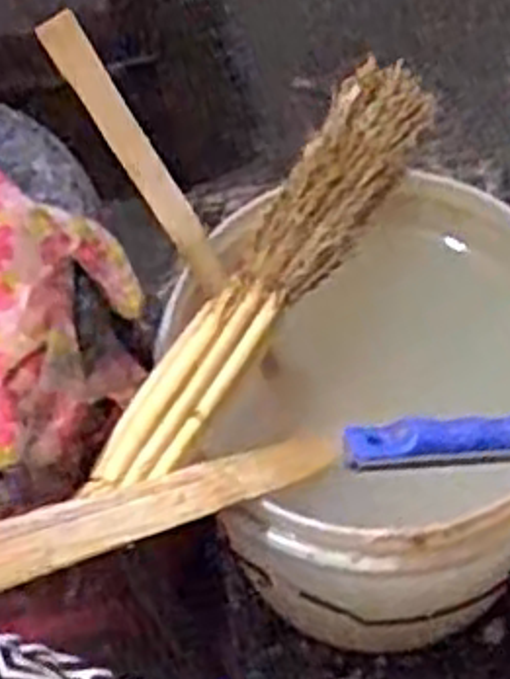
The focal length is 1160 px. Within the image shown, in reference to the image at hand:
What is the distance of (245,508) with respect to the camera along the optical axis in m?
0.633

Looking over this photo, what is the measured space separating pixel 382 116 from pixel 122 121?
16.1cm

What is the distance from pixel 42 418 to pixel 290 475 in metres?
0.152

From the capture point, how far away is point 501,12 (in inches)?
62.83

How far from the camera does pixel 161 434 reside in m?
0.612

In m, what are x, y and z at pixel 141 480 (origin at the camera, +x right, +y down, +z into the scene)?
(-0.056, 0.069, 0.579)

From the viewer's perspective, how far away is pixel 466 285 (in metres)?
0.819

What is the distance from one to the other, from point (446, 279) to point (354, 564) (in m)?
0.262

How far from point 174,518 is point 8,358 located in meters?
0.116

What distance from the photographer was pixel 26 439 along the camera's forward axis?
0.568 metres

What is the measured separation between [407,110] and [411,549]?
27.4 cm

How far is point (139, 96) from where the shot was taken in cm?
147.3

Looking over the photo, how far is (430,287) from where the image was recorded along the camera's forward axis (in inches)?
32.24

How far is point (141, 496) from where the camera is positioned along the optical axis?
1.832 feet

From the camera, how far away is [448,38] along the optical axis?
1.618m

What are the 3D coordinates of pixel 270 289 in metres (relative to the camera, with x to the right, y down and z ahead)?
(0.009, -0.028, 0.646)

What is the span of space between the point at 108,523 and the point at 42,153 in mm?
244

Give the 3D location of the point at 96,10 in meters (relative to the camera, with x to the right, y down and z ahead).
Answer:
(-0.181, -0.377, 1.315)

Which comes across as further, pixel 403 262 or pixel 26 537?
pixel 403 262
